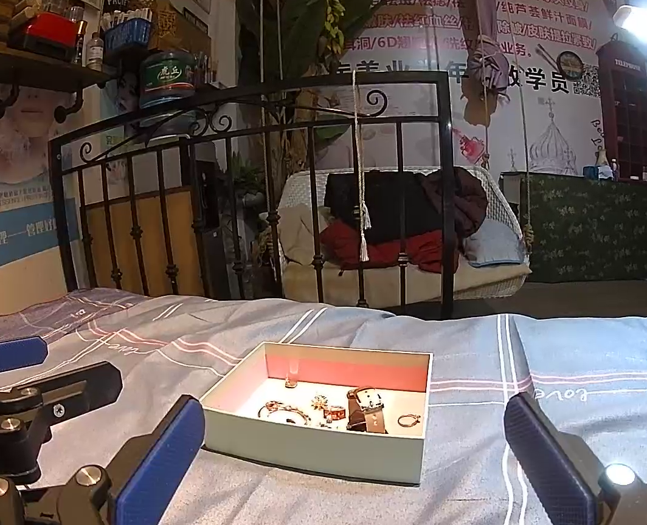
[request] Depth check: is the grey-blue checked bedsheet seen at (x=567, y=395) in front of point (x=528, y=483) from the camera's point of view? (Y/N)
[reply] N.
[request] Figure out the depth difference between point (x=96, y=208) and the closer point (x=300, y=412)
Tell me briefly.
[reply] 0.717 m farther.
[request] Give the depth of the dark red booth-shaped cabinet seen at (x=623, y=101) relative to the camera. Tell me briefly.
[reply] About 2.104 m from the camera.
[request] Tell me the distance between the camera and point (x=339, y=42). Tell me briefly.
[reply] Maybe 1.957 m.
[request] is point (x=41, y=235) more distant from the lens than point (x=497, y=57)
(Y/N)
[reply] N.
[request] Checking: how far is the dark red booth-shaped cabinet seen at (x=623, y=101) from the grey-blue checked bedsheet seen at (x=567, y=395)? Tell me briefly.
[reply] roughly 3.175 m
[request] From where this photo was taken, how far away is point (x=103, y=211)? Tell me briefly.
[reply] Somewhere near 1.078 m.
